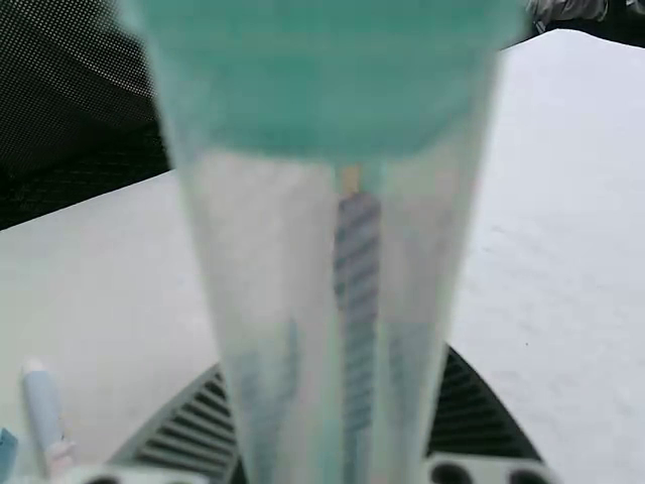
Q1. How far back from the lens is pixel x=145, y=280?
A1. 13.2 inches

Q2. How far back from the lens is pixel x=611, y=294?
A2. 10.9 inches

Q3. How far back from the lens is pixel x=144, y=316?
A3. 12.1 inches

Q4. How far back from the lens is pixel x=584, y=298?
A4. 10.9 inches

